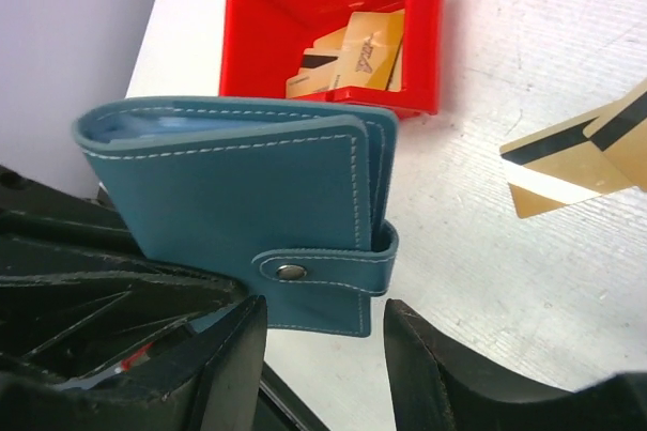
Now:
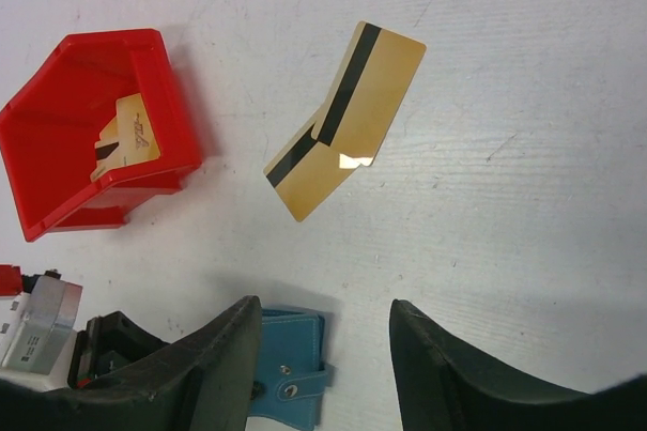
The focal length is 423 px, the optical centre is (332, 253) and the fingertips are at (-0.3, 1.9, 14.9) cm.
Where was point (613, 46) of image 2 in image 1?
out of view
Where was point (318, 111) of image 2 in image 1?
[606, 107]
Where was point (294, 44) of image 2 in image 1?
[610, 19]
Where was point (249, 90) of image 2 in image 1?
[522, 53]
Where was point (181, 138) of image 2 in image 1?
[428, 79]
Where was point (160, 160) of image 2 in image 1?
[401, 95]
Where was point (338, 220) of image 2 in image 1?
[573, 235]
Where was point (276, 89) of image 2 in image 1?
[559, 63]
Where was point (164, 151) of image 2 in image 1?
[406, 87]
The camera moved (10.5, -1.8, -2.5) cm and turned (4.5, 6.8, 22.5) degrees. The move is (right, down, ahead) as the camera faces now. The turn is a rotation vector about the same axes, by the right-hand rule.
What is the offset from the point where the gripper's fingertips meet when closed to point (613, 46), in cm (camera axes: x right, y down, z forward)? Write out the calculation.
Same point in image 1: out of view, so can't triangulate
Estimated depth ≈ 21.9 cm
Right of the camera ≈ 14.8 cm
Down from the camera ≈ -10.9 cm
From the fingertips = (right, down, depth) - fingertips = (14.8, -10.9, 21.9) - (-0.3, 1.9, 14.9) = (15.1, -12.8, 7.0) cm
Between the fingers? no
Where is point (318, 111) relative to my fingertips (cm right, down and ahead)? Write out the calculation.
Same point in image 1: (606, 107)
Lens distortion: small
With the camera's turn undone = (606, 107) rotated by (-4.5, -6.8, -22.5) degrees = (472, 74)
Shift in x = 472 - 318 = 154 px
Pixels from centre = 472 - 332 = 140 px
Depth = (focal length × move right - pixels from centre × move ahead) / shift = (423 × 10.5 - 140 × (-2.5)) / 154 = (4441.5 - (-350)) / 154 = 4791.5 / 154 = 31.1 cm
Right of the camera = (x - centre x) × depth / focal length = (318 - 332) × 31.1 / 423 = -1.0 cm
Down from the camera = (y - centre y) × depth / focal length = (111 - 253) × 31.1 / 423 = -10.4 cm
From the fingertips = (right, down, depth) - fingertips = (-1.0, -10.4, 31.1) - (-0.3, 1.9, 14.9) = (-0.7, -12.3, 16.2) cm
Between the fingers? no
